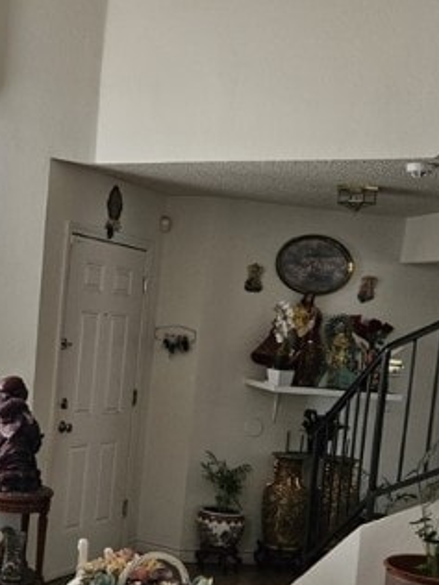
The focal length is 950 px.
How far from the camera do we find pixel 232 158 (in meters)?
5.06

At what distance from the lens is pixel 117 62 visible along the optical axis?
5465 mm

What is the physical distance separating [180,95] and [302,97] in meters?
0.72

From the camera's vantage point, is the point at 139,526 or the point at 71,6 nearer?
the point at 71,6

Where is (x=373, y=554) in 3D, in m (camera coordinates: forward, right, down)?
(4.42, 0.71, 1.22)

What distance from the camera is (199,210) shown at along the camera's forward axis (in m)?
6.61

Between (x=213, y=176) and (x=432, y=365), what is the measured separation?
93.1 inches

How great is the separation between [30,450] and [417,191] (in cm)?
266

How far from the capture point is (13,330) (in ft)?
17.4

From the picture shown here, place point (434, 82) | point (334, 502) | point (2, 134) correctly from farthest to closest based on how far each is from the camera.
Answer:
1. point (334, 502)
2. point (2, 134)
3. point (434, 82)

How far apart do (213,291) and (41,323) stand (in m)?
1.59

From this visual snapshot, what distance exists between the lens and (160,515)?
651 centimetres

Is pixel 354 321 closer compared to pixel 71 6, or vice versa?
pixel 71 6

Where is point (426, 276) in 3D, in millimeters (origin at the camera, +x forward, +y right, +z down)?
(7054, 1455, -91)

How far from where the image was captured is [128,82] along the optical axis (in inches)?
213

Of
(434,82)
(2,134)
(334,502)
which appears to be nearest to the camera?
(434,82)

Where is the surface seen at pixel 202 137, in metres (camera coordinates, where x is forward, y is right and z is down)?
(5.14, -0.10, -0.80)

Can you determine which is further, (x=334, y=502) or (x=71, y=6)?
(x=334, y=502)

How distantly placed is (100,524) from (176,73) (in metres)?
2.88

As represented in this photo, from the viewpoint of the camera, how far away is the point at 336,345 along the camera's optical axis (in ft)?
22.1

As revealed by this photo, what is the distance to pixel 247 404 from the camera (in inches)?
265

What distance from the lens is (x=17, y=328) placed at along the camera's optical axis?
5.31m

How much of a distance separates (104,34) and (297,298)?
7.63 feet
